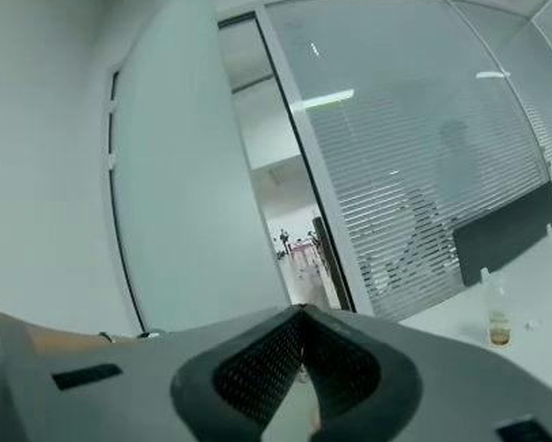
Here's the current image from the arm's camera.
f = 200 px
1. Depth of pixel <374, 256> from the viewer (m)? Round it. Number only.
0.67
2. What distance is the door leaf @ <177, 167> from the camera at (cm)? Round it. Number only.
80
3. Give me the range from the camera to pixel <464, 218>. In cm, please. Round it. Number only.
62
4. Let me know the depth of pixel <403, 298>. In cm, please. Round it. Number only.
65
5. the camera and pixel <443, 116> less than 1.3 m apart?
yep
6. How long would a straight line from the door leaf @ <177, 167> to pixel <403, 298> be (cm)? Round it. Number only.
102
